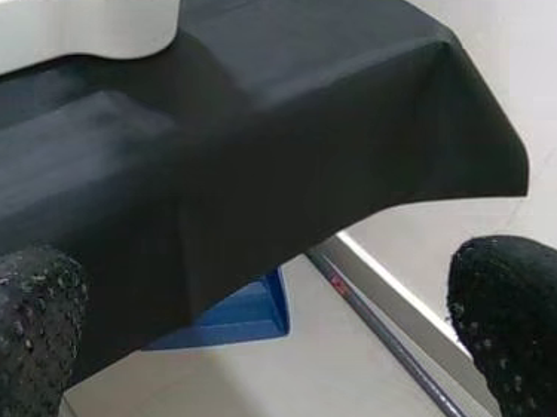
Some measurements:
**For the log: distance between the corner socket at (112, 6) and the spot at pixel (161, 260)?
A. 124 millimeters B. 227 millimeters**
A. 124 millimeters

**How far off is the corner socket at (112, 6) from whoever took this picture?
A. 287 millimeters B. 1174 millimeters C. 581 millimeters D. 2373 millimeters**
A. 287 millimeters

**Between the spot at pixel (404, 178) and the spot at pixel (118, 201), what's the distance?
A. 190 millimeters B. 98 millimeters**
A. 190 millimeters

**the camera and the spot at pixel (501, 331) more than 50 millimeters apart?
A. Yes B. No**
A. Yes

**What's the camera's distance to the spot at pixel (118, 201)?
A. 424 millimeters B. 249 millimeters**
B. 249 millimeters

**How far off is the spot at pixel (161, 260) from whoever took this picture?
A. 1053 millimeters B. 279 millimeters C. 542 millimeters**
B. 279 millimeters

